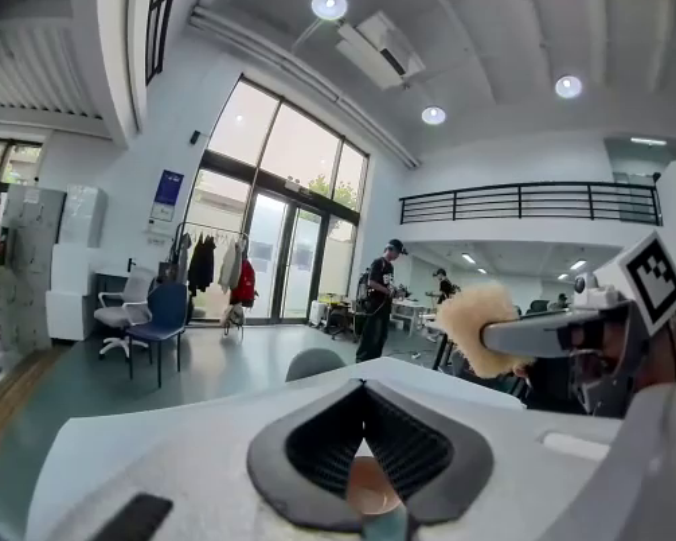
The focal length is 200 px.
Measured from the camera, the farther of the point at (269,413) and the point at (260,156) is the point at (260,156).
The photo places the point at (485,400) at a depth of 51 cm.
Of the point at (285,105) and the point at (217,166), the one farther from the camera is the point at (285,105).
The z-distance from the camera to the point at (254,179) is 340 cm.
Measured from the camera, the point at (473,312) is 16 cm away.
